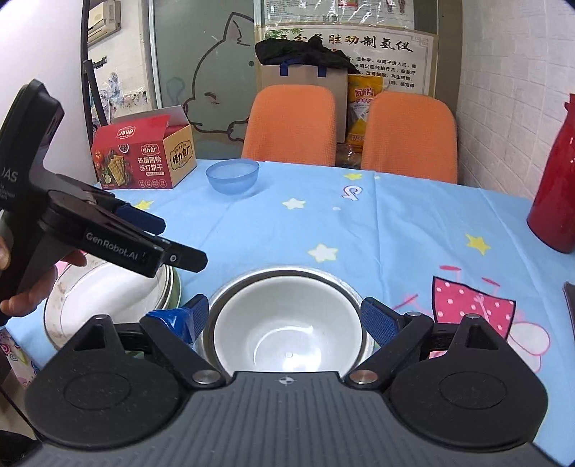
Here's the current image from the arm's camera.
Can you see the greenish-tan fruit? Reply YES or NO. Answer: NO
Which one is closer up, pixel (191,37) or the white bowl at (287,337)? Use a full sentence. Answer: When pixel (191,37) and the white bowl at (287,337) are compared by distance to the camera, the closer is the white bowl at (287,337).
